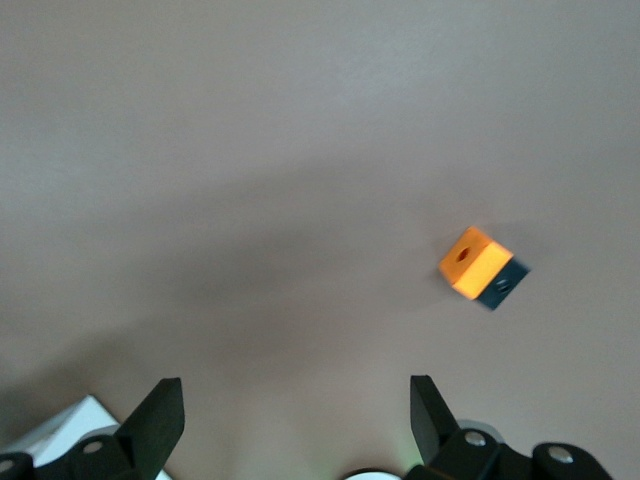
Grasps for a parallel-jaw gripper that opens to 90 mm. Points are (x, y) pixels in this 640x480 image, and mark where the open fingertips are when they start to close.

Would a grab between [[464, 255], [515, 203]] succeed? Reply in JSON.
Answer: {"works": false, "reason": "finger_hits_object"}

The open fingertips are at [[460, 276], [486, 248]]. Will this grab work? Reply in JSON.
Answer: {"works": false, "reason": "too_narrow"}

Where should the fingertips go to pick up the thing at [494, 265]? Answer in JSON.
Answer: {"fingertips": [[448, 285], [507, 245]]}

